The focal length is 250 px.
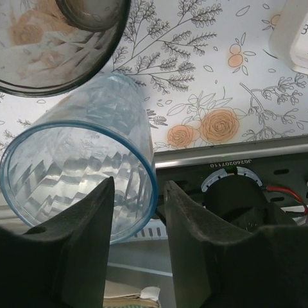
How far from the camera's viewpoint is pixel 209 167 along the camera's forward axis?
28.4cm

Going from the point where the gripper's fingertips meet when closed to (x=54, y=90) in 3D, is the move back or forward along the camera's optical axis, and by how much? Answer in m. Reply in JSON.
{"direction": "back", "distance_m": 0.048}

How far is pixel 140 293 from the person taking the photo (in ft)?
0.91

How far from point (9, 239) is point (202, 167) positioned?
0.846ft

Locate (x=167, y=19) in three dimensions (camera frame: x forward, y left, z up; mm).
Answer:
(211, -11, 113)

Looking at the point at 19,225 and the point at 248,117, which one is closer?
the point at 248,117

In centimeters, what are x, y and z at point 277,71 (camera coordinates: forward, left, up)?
(23.4, -11.3, 7.5)

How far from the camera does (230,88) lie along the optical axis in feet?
0.80

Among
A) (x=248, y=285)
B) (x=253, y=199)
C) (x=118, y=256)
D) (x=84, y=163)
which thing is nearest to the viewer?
(x=248, y=285)

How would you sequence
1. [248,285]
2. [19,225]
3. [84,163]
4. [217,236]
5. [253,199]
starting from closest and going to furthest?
[248,285] → [217,236] → [84,163] → [253,199] → [19,225]

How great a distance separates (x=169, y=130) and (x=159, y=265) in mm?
232

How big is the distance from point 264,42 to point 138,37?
0.11 meters

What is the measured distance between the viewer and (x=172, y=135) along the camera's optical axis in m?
0.27

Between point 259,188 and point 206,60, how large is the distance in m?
0.14

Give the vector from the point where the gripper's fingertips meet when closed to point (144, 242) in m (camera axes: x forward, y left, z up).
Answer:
(0.211, 0.005, -0.109)

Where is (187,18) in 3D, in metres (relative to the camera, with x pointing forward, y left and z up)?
(0.211, -0.028, 0.113)

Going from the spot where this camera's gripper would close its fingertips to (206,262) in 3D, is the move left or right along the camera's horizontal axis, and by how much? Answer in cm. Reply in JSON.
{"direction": "right", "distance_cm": 2.0}

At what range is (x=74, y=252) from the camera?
0.209 ft

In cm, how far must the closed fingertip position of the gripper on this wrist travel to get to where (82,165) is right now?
5.6

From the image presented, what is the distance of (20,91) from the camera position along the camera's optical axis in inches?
4.02

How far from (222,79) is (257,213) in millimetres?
124

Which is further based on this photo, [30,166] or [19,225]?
[19,225]

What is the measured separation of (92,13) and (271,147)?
0.721 ft

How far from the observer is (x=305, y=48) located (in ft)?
0.64

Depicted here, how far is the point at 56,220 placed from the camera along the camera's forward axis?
85 mm

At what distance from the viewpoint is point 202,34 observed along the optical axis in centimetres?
21.7

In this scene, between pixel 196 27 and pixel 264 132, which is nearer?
pixel 196 27
